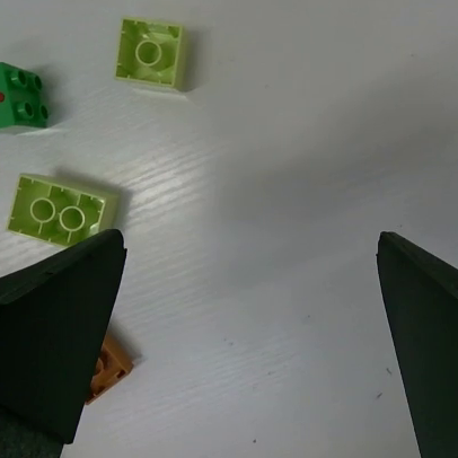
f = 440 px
Estimate the distance from the camera to the light green brick at (56, 211). [inches] Digits only.
Answer:
9.0
wondering how long the light green brick at (56, 211) is
[inches] Digits only.
Answer:
2.0
Looking at the picture, what's the actual width of the light green brick at (56, 211) in inches? Digits only.
Answer:
1.3
How far does the camera sit from the dark green brick at (6, 93) in inches? Digits only.
Answer:
8.4
